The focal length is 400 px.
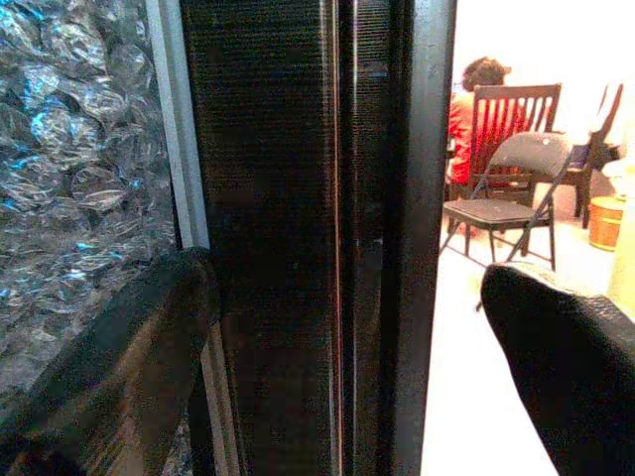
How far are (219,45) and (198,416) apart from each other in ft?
0.321

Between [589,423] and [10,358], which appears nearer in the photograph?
[589,423]

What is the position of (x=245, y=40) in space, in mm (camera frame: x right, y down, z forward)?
(-14, -38, 79)

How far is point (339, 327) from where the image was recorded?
4.00 inches

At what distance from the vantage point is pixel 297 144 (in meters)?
0.084

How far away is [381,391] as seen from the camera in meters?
0.112

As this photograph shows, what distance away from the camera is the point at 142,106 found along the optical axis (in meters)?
0.086

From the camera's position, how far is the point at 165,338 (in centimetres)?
7.1

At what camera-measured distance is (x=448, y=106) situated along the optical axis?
0.086m

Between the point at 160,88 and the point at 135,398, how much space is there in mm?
63

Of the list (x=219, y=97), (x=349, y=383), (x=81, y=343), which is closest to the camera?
(x=81, y=343)

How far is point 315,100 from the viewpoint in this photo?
82mm

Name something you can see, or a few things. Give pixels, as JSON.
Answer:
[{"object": "folding chair", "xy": [506, 203]}]

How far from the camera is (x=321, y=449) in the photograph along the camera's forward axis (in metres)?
0.117

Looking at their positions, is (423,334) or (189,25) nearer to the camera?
(189,25)

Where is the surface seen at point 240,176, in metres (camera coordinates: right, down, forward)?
(-0.017, -0.013, 0.088)

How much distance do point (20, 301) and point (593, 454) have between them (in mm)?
110
